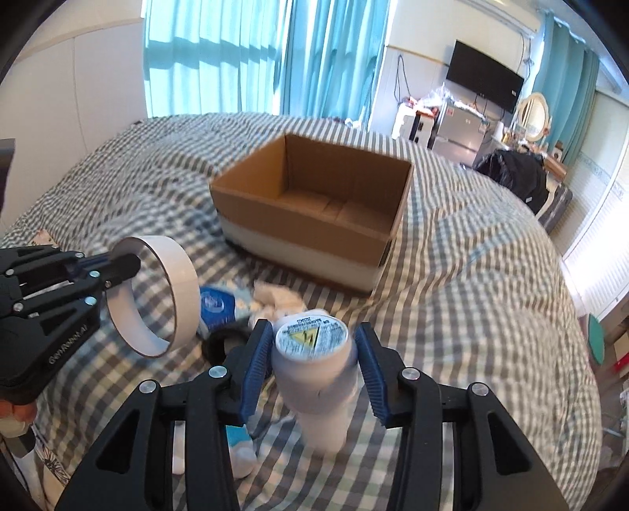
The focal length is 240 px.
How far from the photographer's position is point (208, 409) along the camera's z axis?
0.179ft

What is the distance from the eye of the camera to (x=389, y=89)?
1665 mm

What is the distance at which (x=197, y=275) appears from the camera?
0.26m

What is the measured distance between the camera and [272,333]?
0.10 metres

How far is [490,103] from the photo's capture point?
1380 mm

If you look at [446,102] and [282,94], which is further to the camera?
[282,94]

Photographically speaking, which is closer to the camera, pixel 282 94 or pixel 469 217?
pixel 469 217

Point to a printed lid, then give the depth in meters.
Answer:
(311,338), 0.092 meters

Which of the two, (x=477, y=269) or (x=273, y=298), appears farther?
(x=477, y=269)

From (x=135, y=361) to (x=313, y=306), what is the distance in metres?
0.20

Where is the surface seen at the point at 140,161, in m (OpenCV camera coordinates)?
(-0.395, -0.234, 0.412)

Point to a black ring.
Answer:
[219,346]

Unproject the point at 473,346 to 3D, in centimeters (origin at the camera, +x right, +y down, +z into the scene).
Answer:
(15.0, 7.8, 18.4)

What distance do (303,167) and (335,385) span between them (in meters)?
0.38

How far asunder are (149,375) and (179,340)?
7.7 centimetres

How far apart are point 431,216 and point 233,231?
1.124ft

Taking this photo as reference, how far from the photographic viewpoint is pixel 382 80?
5.352ft

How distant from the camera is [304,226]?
242 mm

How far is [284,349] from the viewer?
3.45 inches
